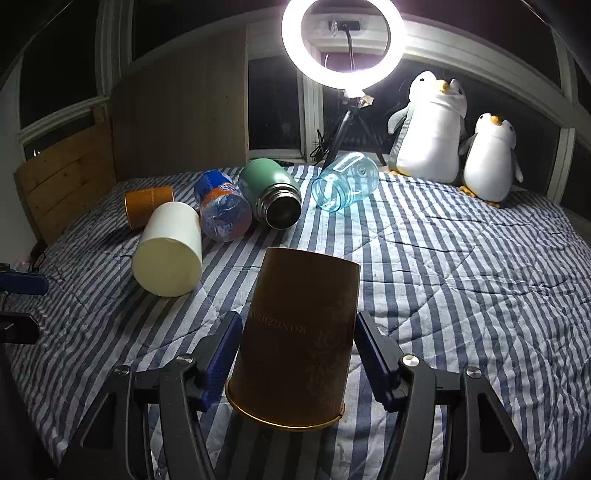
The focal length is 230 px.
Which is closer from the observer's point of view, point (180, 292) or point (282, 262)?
point (282, 262)

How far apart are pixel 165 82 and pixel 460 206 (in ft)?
2.69

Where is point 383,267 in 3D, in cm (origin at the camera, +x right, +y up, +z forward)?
(9.9, -1.2, 24.3)

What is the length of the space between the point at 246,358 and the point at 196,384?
3.5 cm

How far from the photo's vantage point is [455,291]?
0.20m

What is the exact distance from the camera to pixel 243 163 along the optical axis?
525 millimetres

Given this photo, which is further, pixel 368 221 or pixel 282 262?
pixel 368 221

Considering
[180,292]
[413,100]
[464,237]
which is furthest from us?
[413,100]

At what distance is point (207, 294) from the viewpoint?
226 millimetres

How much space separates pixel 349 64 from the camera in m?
0.34

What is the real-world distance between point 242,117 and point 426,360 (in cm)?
58.0

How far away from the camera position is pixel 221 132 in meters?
0.50

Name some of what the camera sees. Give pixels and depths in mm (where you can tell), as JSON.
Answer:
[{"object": "brown paper cup", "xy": [299, 340], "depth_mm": 97}, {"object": "ring light", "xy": [342, 41]}, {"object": "striped bedspread", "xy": [462, 295], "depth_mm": 197}]

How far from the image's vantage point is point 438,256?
0.25 m

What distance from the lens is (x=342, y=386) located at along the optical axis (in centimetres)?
10.4

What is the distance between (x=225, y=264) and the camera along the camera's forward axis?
0.854 ft

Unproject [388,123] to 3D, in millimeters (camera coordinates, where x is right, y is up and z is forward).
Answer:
(231, 333, 466)

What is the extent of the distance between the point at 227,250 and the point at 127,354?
176mm
